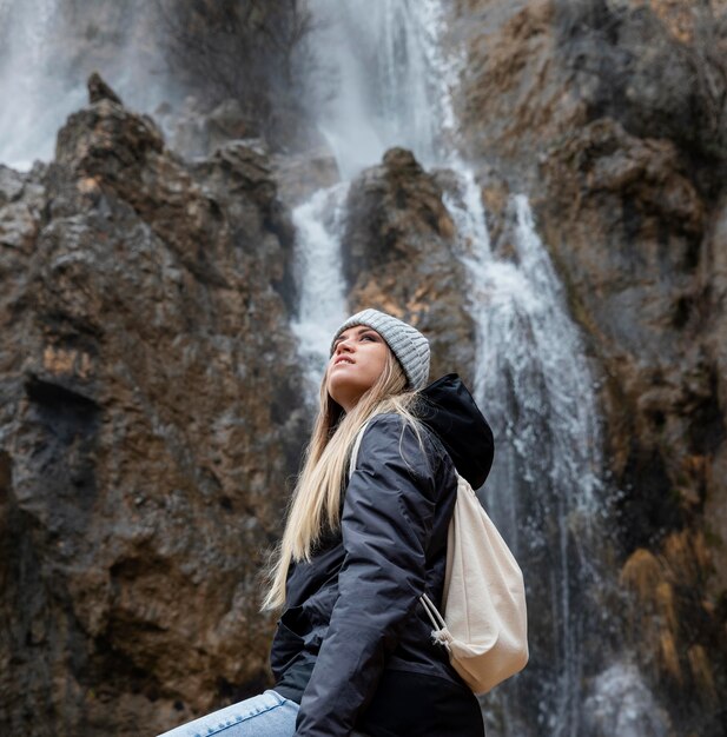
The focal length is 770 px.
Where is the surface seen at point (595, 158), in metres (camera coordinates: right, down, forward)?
(3.06, -2.77, 10.10)

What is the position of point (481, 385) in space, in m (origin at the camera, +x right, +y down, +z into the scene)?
(1.24, 0.18, 8.07)

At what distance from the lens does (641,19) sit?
1248cm

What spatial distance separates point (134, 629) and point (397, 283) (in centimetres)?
486

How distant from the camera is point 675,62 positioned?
11461 mm

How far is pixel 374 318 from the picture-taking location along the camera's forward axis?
2281mm

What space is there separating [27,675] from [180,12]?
1443cm

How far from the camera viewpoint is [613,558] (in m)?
7.80

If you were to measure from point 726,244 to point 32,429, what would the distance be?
25.9ft

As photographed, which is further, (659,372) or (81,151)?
(659,372)

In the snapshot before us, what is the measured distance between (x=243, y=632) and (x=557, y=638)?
3190 millimetres

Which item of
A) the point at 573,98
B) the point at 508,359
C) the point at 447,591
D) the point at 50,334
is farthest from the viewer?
the point at 573,98

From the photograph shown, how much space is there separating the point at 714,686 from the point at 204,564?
508 cm

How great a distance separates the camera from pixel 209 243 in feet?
24.7

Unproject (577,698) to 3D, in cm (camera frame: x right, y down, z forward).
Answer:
(198, 304, 707)

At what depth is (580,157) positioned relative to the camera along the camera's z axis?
10.2 m

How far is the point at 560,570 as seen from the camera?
7562mm

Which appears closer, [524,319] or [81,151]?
[81,151]

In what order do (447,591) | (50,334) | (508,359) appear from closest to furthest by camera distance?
1. (447,591)
2. (50,334)
3. (508,359)

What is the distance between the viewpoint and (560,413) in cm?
838

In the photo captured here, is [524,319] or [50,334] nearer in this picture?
[50,334]

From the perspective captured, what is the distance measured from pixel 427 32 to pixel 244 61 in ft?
12.5

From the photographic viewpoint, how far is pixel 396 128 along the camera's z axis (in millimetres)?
16047
